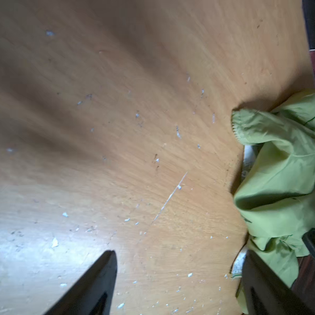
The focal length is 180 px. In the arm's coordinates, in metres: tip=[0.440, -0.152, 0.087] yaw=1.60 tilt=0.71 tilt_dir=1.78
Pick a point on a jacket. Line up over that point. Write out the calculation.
Jacket: at (294, 152)
Where the gripper would land: (116, 199)
Error right in the picture ≈ 0.205 m
Error up in the picture ≈ 0.012 m
Picture right, in the arm's axes = (cos(yaw), sin(yaw)) = (cos(1.60), sin(1.60)) = (-0.029, 1.000)
Picture up, in the arm's axes = (-sin(yaw), cos(yaw)) = (-1.000, -0.029)
Move = error right × picture right + error up × picture up = 0.205 × (-0.029, 1.000) + 0.012 × (-1.000, -0.029) = (-0.018, 0.205) m
Goal = tip + move = (0.440, -0.152) + (-0.018, 0.205) = (0.422, 0.053) m
Distance to move = √((-0.018)² + 0.205²) = 0.206 m
Lined up already (within 0.02 m)? 0.206 ≥ 0.02, so no
